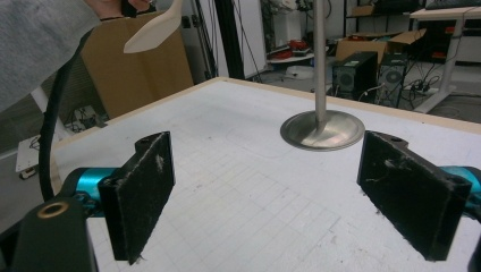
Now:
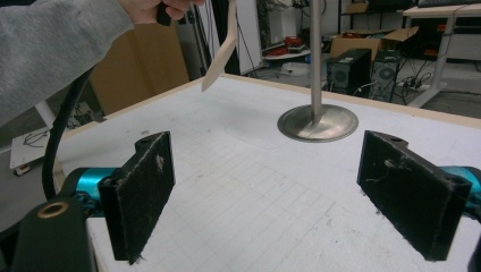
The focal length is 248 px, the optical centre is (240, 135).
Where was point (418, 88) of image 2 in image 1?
[425, 92]
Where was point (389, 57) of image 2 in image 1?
[396, 60]
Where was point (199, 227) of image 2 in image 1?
[195, 242]
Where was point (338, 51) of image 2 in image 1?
[344, 54]
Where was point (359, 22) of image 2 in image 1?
[364, 24]
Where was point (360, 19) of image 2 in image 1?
[365, 22]
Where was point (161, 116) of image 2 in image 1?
[162, 121]
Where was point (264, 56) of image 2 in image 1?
[269, 59]
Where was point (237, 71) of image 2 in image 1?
[241, 75]
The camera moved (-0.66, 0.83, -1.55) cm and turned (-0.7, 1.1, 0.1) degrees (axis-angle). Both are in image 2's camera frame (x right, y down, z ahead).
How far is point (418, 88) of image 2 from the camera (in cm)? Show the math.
In image 1: (425, 92)
Lens distortion: small
Corrected for the turn = (425, 92) rotated by (0.7, -1.1, -0.1) degrees = (418, 89)
Shift in y = 89 − 88 = 1 px, too small to triangulate
Depth by eye ≈ 187.6 cm
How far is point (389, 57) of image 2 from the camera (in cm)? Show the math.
In image 1: (396, 60)
Lens distortion: small
Corrected for the turn = (396, 60) rotated by (0.7, -1.1, -0.1) degrees = (390, 57)
Shift in x = 390 − 389 = 1 px, too small to triangulate
Depth by eye ≈ 165.0 cm
